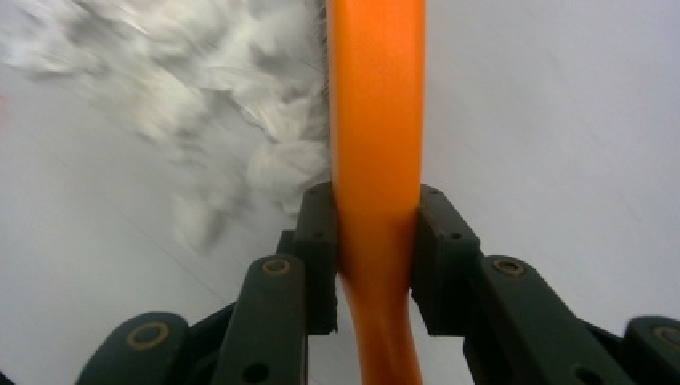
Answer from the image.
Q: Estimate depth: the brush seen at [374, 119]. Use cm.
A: roughly 8.4cm
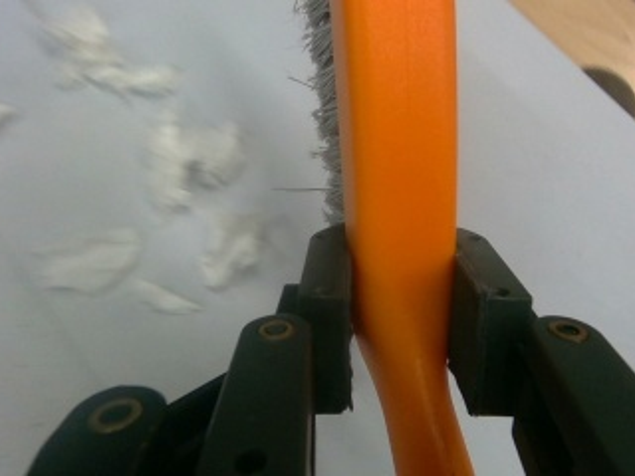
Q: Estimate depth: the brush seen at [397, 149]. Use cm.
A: roughly 8.2cm
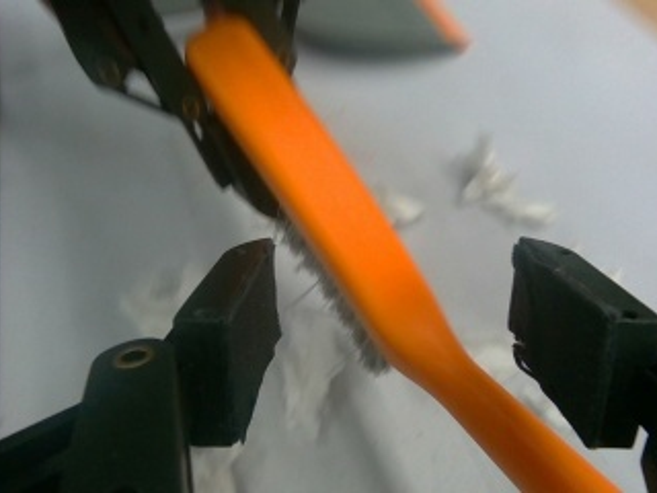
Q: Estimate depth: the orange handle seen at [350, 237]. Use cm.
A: roughly 9.4cm
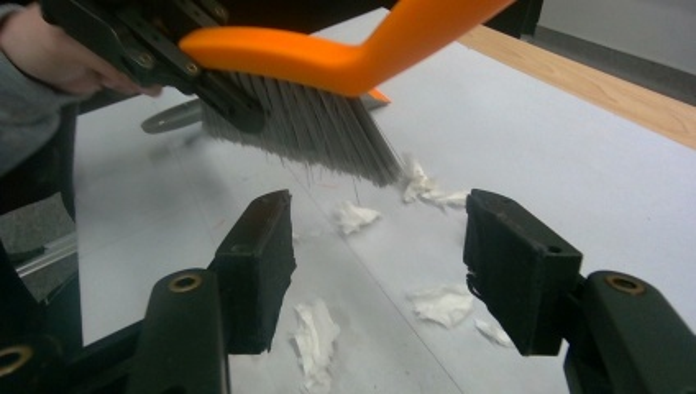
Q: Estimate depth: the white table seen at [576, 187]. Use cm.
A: roughly 29.7cm
